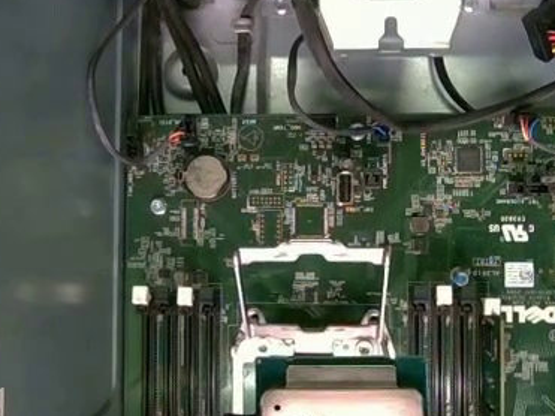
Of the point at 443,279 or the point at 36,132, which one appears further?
the point at 443,279

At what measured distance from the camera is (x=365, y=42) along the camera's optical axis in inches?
7.73

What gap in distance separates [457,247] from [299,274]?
0.074 meters

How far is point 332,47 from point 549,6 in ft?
0.321

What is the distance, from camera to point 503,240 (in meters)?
0.272

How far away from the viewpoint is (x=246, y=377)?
280 mm

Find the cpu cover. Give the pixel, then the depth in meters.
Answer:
(310,255), 0.277 meters

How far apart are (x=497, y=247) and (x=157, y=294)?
0.156 m

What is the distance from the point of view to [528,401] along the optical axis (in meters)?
0.272

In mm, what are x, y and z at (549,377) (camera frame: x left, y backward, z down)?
(-124, -271, 77)

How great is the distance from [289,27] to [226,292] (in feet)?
0.438

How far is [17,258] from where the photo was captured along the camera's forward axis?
0.638ft

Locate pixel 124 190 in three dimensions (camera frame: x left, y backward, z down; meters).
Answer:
(0.073, -0.287, -0.008)

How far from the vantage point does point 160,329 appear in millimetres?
283

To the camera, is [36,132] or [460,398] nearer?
[36,132]

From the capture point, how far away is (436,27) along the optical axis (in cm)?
19.4

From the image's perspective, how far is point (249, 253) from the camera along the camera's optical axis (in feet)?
0.899

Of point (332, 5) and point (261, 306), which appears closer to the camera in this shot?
point (332, 5)
